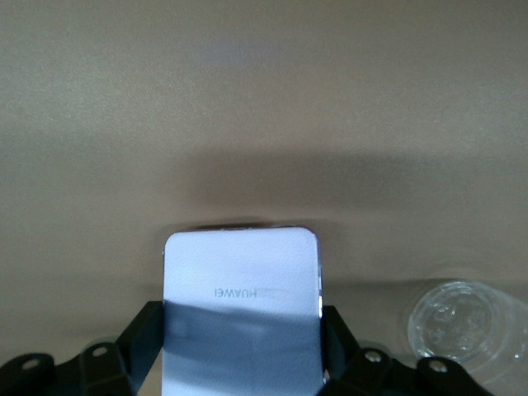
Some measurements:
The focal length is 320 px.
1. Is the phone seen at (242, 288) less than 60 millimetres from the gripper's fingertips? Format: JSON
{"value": true}
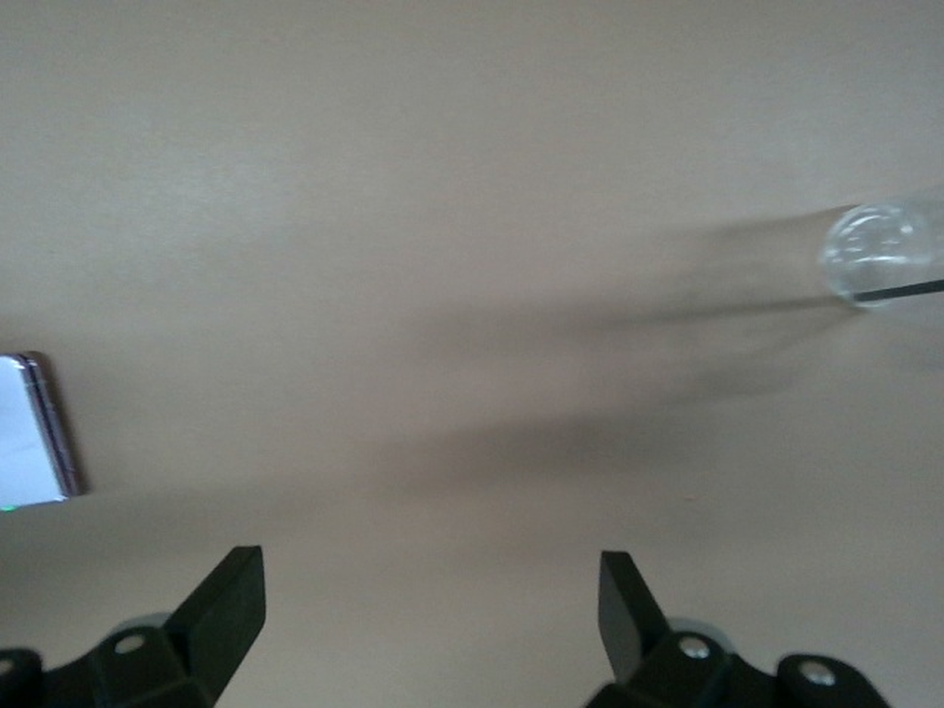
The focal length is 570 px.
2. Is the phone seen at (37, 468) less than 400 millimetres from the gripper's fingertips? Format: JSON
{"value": true}
